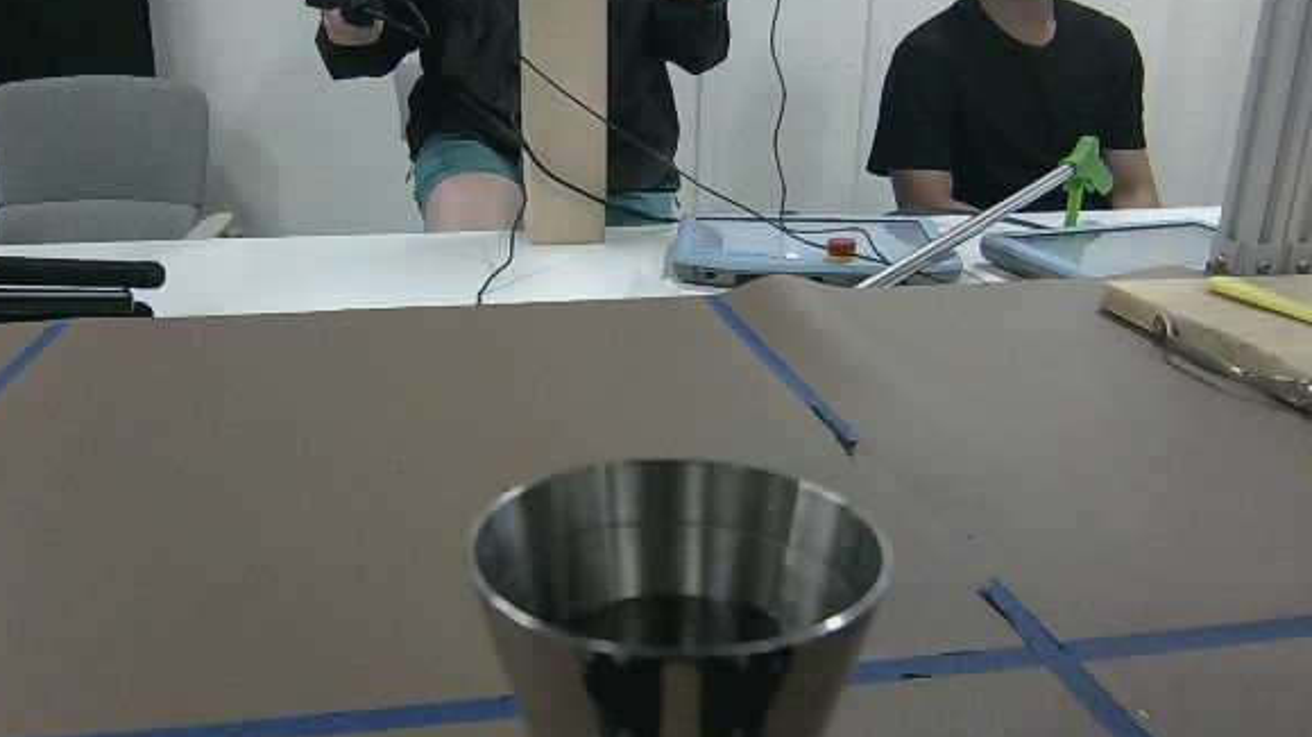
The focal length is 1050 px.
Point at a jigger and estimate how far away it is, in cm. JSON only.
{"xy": [680, 606], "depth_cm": 18.2}
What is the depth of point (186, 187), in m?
2.14
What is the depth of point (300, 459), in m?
0.46
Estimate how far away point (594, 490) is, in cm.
18.5
